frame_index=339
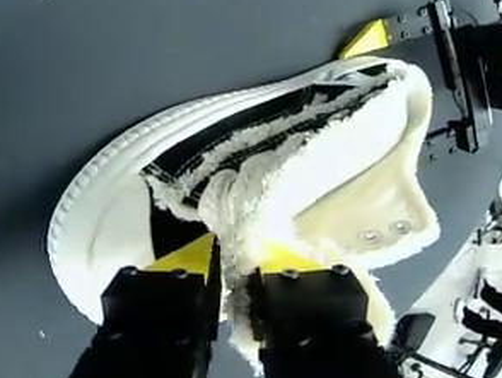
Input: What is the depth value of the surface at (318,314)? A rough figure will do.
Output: 0.08 m
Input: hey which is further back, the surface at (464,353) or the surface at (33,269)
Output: the surface at (464,353)
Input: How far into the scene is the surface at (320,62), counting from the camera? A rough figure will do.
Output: 0.24 m
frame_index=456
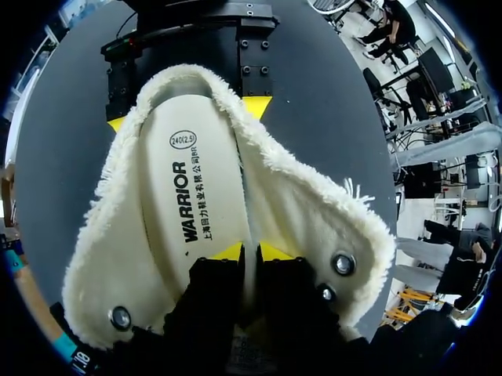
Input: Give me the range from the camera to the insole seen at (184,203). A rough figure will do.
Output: 0.09 m
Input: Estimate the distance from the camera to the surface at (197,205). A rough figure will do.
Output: 0.10 m
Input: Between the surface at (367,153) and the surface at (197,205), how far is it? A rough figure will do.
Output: 0.19 m
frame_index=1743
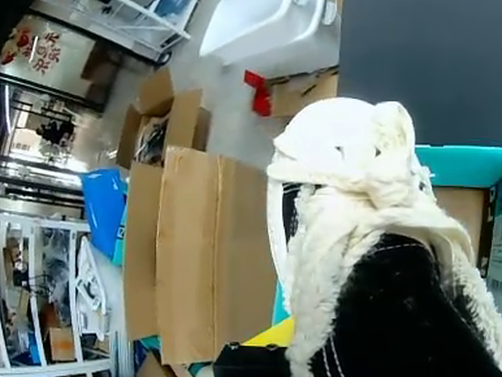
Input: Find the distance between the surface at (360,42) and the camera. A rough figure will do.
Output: 0.41 m
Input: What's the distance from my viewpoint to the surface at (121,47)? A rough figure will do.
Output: 2.62 m
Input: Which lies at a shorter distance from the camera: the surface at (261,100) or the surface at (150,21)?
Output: the surface at (261,100)
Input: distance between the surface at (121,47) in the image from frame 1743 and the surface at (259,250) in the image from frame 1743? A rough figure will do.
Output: 3.06 m
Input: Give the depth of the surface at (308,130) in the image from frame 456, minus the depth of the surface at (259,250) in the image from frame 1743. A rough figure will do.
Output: -0.54 m
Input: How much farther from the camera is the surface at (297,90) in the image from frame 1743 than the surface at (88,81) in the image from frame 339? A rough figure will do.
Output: 0.85 m
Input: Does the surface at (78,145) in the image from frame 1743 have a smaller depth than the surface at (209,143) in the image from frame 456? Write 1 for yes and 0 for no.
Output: 0
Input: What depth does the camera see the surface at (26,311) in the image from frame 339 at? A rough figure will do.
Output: 0.17 m
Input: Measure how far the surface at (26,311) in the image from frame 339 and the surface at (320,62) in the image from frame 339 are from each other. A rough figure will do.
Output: 0.25 m
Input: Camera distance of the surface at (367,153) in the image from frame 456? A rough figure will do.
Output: 0.16 m
